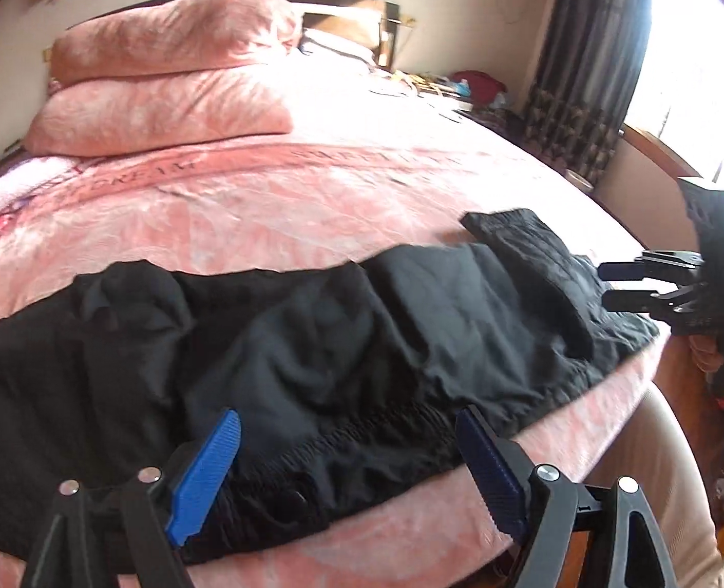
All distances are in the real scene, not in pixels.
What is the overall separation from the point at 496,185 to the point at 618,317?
36.6 cm

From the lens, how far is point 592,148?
1.833 meters

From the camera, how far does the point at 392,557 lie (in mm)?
144

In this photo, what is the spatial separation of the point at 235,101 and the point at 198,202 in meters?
0.291

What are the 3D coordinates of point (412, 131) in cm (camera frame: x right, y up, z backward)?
(13.7, 43.4, -75.4)

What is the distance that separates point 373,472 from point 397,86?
171.2 cm

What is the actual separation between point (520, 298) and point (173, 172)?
1.775 ft

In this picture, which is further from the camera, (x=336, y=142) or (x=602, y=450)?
(x=336, y=142)

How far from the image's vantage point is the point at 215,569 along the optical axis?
0.383 ft

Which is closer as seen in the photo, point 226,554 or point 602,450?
point 226,554

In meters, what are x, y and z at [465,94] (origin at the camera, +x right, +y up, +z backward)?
(0.720, 1.390, -1.781)

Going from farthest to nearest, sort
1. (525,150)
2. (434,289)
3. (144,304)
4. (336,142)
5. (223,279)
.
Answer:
1. (525,150)
2. (336,142)
3. (434,289)
4. (223,279)
5. (144,304)

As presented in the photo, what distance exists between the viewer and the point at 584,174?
1.971 m

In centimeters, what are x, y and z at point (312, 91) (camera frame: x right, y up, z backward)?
(-17.4, 77.8, -101.1)

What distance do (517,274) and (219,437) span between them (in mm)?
348

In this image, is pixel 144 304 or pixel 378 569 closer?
pixel 378 569

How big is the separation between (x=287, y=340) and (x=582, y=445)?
10.82 inches

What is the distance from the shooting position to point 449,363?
0.233 metres

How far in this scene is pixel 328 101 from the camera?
0.899 m

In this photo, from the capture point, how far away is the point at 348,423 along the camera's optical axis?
0.626 ft

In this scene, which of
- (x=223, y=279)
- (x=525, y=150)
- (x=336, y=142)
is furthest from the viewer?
(x=525, y=150)

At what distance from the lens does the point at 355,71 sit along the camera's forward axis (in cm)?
133.8

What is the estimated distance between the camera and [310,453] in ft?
0.564
